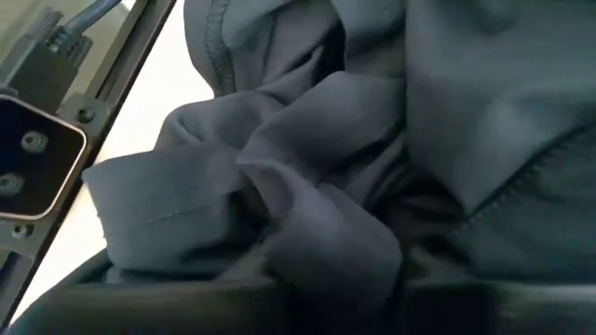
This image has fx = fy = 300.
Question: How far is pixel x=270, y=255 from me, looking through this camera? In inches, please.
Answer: 2.7

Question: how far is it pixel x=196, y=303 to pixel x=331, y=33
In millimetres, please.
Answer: 87

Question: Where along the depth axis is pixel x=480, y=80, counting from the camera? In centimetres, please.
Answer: 6.9

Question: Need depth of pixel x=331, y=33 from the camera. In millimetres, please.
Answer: 96

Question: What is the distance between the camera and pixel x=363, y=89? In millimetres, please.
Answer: 84

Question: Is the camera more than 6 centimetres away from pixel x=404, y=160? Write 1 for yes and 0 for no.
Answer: 1

